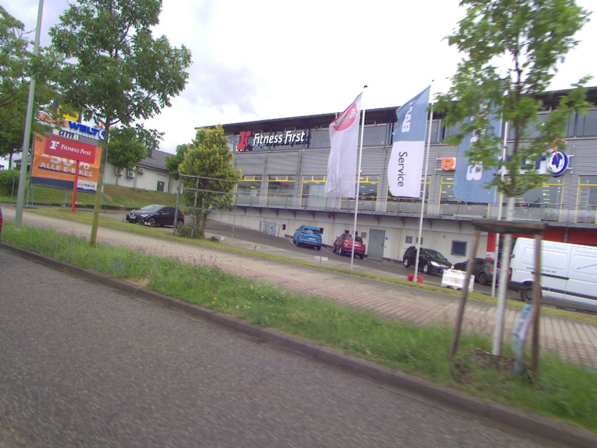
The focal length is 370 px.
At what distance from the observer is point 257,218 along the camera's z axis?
36434mm

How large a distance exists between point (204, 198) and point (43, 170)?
57.5 ft

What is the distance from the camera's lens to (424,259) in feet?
73.6

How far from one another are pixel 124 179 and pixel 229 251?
140 ft

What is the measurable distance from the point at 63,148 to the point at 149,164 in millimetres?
29674

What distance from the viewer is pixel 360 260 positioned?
24709 mm

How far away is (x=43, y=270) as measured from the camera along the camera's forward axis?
8.30m

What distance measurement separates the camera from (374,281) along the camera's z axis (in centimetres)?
1120

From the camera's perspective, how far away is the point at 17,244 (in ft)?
34.9

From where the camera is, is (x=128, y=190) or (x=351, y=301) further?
(x=128, y=190)

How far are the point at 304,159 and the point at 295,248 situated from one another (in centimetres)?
1020

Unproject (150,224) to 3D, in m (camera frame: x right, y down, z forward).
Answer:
(-8.36, 0.06, 21.46)

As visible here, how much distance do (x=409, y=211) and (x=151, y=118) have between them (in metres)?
19.5

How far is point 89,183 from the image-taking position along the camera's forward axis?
32.6 m

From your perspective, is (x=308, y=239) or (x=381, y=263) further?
(x=308, y=239)

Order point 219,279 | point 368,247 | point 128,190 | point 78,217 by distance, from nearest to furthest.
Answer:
point 219,279, point 78,217, point 368,247, point 128,190

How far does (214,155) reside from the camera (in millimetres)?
19127

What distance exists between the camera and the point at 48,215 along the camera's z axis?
82.3 feet

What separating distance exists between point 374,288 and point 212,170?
1241 cm

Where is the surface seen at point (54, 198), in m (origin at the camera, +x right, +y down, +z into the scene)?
(-24.40, -2.45, 38.66)

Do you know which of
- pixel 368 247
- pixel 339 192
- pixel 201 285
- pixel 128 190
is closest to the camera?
pixel 201 285

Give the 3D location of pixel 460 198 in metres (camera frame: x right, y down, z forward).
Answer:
(5.35, -0.82, 11.85)
